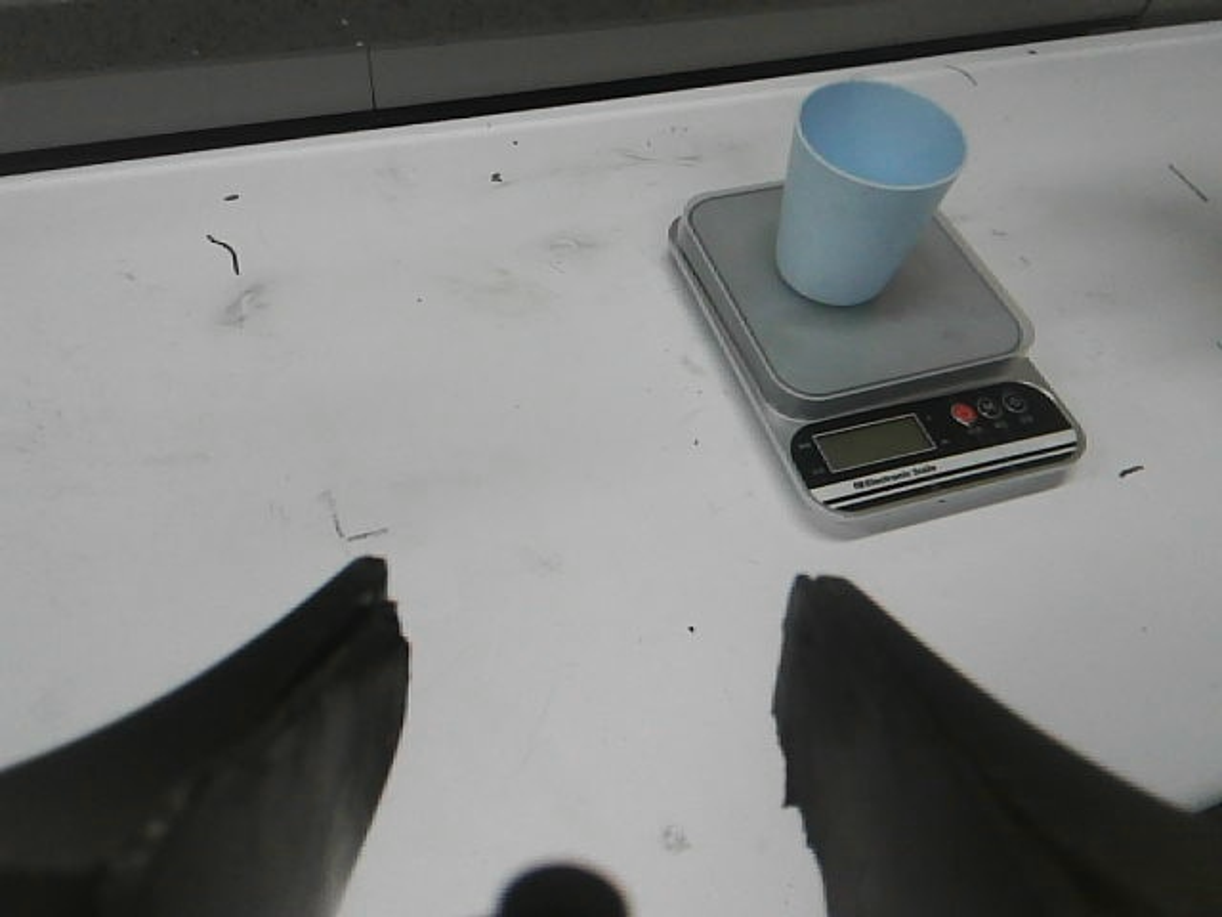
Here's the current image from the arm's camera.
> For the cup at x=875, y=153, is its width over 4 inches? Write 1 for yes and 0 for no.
0
